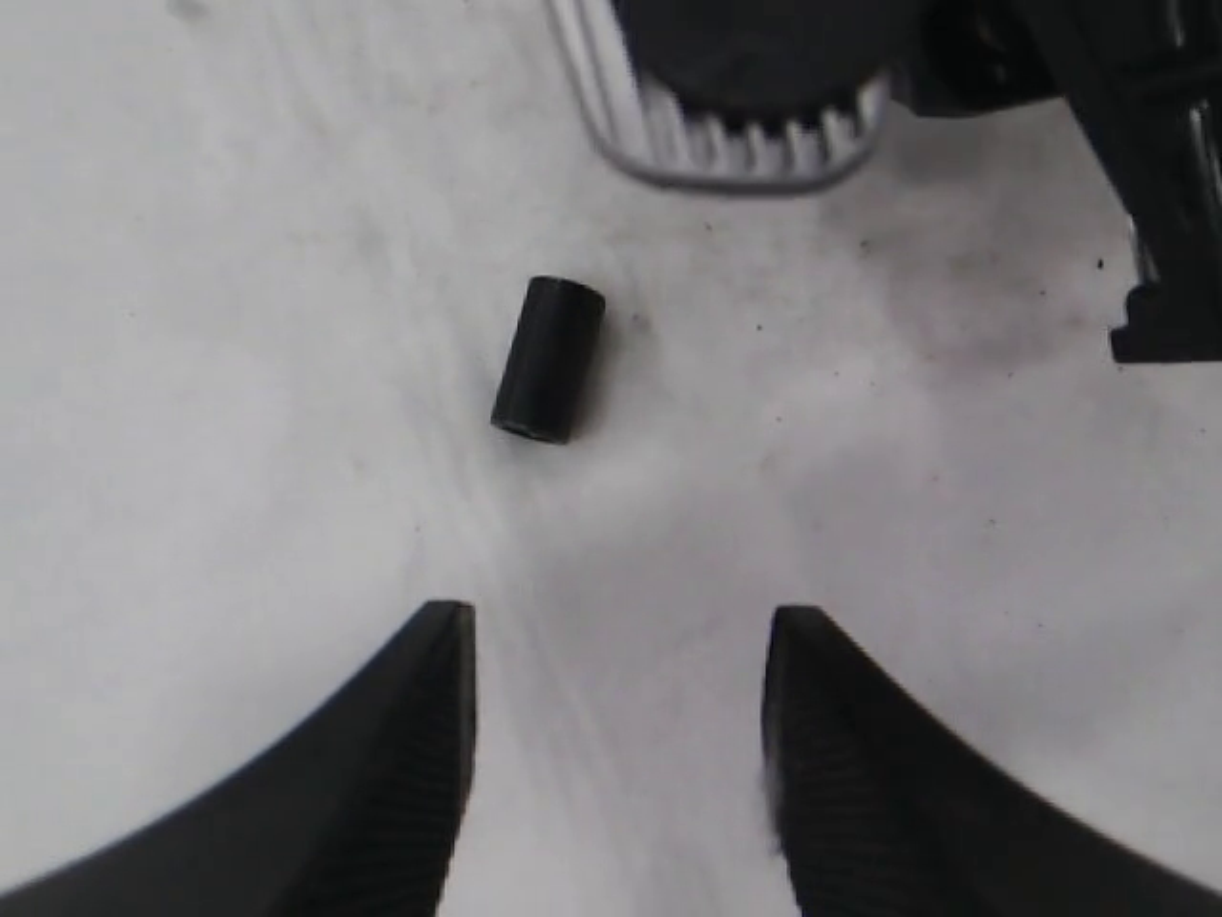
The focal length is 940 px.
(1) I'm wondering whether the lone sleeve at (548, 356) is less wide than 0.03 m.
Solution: yes
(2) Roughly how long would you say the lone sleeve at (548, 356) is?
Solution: about 0.035 m
